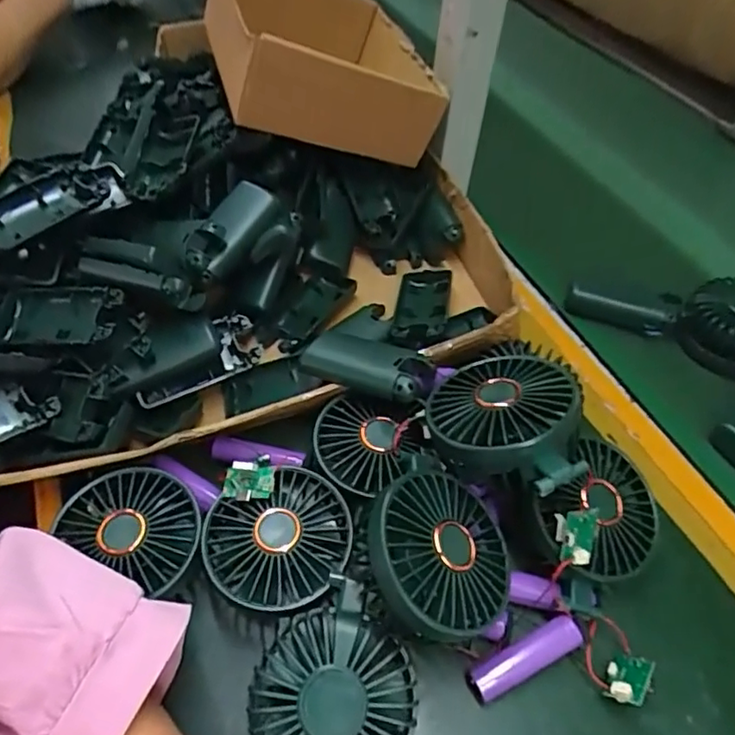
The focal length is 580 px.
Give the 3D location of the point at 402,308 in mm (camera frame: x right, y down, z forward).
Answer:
(29, -49, 484)

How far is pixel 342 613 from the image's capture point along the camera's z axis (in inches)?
12.16

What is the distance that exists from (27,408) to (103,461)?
0.08 metres

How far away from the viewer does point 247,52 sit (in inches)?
17.23

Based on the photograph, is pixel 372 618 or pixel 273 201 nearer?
pixel 372 618

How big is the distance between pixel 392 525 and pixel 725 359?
360 mm

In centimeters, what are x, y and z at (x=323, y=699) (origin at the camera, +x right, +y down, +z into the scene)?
(-2.2, 16.5, 29.0)

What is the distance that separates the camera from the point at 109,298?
405mm

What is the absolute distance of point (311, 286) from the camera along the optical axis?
515 mm

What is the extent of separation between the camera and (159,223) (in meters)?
0.44

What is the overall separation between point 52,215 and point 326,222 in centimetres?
21.4

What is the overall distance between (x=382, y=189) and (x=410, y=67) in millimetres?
149

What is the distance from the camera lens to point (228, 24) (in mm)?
479

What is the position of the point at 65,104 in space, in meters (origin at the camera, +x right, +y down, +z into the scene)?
(-0.394, -0.344, 0.763)

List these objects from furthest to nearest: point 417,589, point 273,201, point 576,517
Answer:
1. point 273,201
2. point 576,517
3. point 417,589

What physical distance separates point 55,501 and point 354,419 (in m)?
0.22

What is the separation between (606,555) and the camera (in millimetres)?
338

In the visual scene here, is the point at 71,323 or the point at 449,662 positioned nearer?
the point at 449,662

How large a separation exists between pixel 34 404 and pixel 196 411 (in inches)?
4.17

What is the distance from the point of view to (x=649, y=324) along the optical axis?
1.667ft

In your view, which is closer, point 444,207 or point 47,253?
point 47,253

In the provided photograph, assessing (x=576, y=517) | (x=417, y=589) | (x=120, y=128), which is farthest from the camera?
(x=120, y=128)

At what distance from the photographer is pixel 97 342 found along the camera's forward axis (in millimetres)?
389
